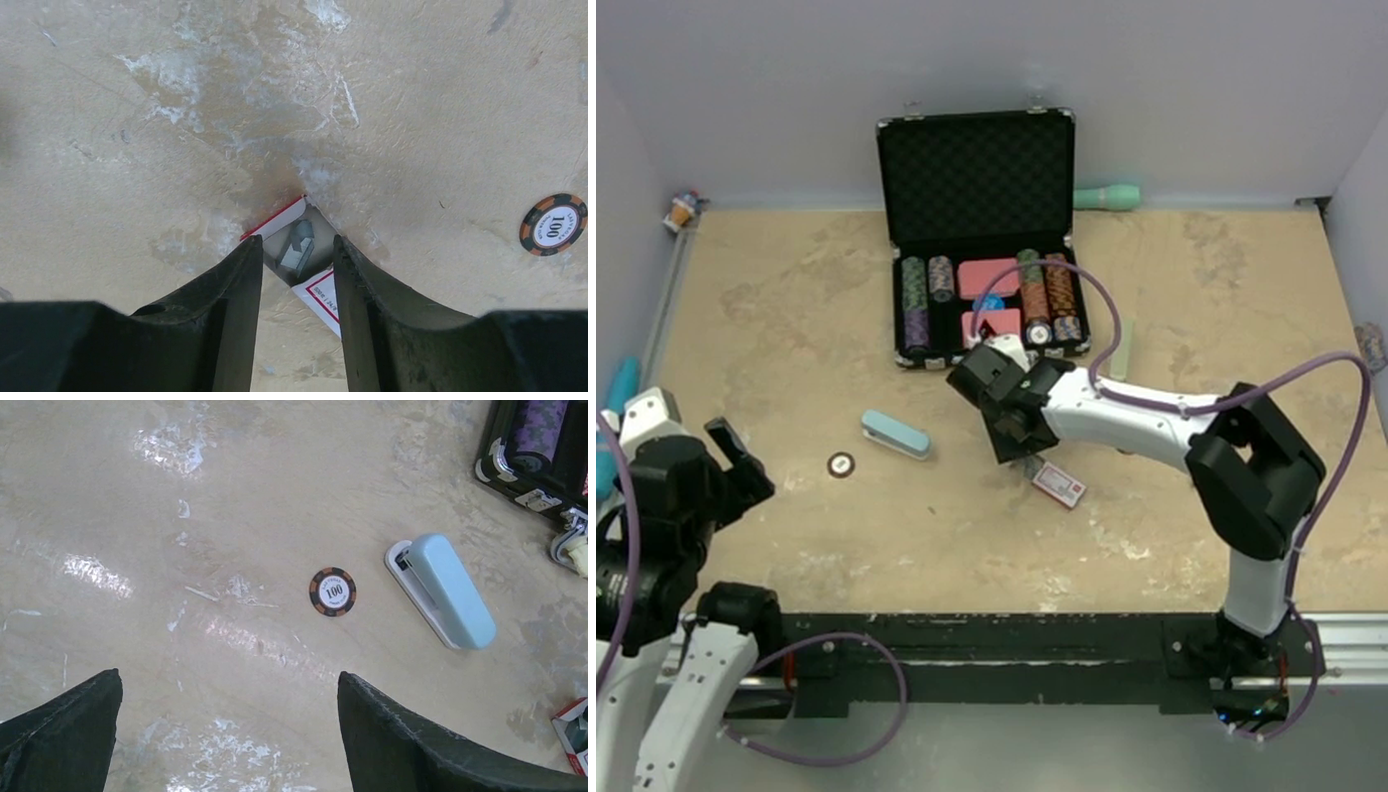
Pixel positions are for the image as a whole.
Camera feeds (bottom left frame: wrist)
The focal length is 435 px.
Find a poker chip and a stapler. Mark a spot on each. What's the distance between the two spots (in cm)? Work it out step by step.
Poker chip: at (333, 592), depth ≈ 35.0 cm
Stapler: at (444, 591), depth ≈ 32.6 cm
Offset in the image plane ≈ 8.0 cm
Depth offset = 35.0 − 32.6 = 2.4 cm
Distance = √(offset in the image plane² + depth offset²) = √(8.0² + 2.4²) = 8.4 cm
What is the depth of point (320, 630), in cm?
34.8
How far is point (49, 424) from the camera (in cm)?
30.9
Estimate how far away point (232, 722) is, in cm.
32.7
